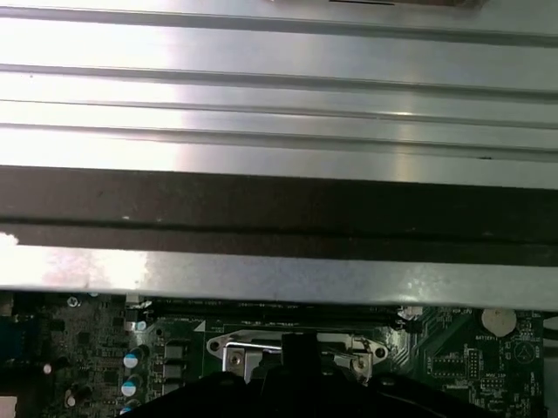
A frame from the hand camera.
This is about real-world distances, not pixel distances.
Between the point at (468, 23) and the point at (472, 357), the distance is 217 mm.
A straight line from the point at (193, 313) to the point at (267, 65) would be 164 mm long.
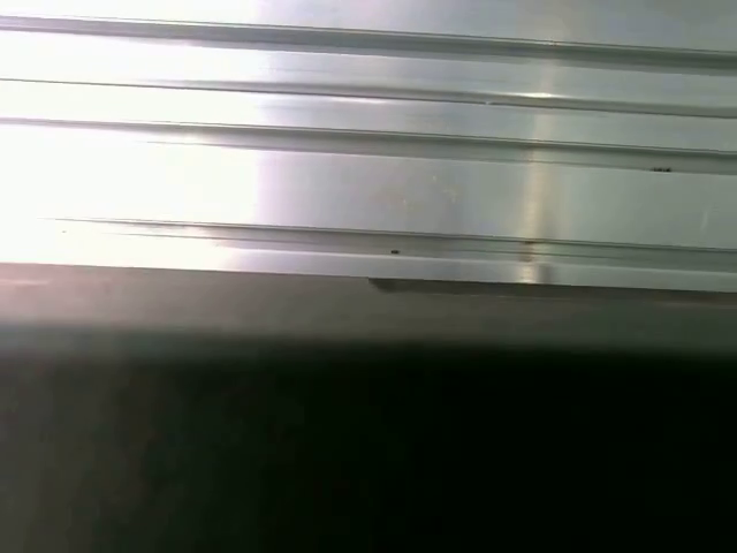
Between the point at (146, 57) and the point at (278, 206), the distance is 79 mm.
A straight line from the point at (43, 149) to the point at (123, 188) would be 36 mm long.
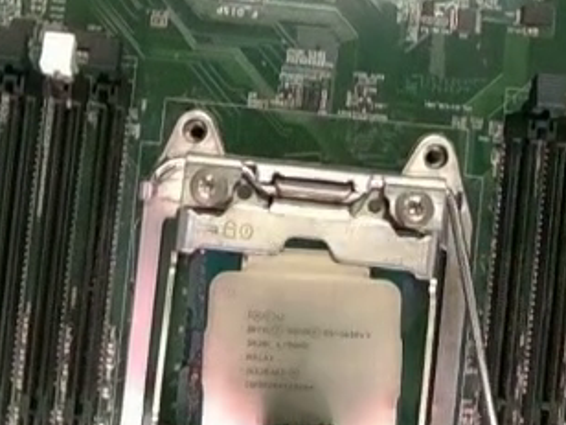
Between the point at (140, 116) and the point at (309, 94), the distance is 40 mm.
A straight line from the point at (498, 4) to the point at (173, 286) would be 100 mm long.
